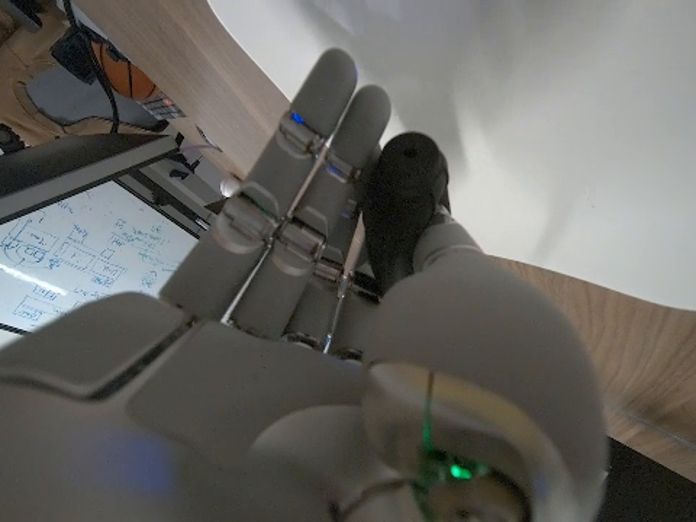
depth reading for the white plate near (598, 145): 10.9cm
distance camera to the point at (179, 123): 98.4cm
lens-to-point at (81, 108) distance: 137.6cm
